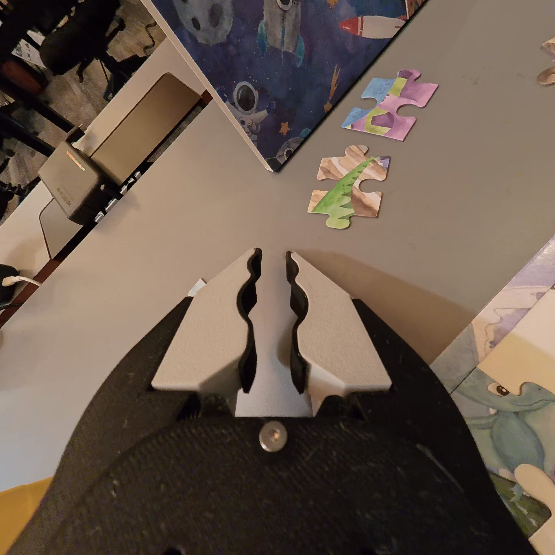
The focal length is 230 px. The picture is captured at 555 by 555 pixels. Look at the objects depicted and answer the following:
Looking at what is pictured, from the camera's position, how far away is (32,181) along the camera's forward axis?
1.603 m

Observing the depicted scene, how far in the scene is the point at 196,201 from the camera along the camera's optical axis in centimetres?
21.3

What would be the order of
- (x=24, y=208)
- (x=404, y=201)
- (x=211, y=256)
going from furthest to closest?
(x=24, y=208) → (x=211, y=256) → (x=404, y=201)

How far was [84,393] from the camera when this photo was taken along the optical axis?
0.199 meters

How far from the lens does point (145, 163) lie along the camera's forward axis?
271mm

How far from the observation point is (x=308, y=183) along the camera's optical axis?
0.569 ft

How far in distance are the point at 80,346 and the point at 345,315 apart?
0.825 ft

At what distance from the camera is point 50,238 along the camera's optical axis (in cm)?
28.8

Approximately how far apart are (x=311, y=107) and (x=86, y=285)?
10.45 inches

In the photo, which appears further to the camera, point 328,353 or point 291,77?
point 291,77

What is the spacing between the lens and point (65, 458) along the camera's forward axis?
0.168 feet

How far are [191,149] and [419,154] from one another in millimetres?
203

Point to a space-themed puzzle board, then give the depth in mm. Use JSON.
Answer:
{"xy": [270, 60], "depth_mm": 144}

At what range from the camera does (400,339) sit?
78mm

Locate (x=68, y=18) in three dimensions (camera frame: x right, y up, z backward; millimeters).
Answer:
(-1104, 1369, -1233)

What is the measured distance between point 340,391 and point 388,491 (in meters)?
0.023

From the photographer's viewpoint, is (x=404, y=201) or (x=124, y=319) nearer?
(x=404, y=201)

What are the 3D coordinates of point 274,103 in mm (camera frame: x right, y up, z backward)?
(-2, 117, -157)
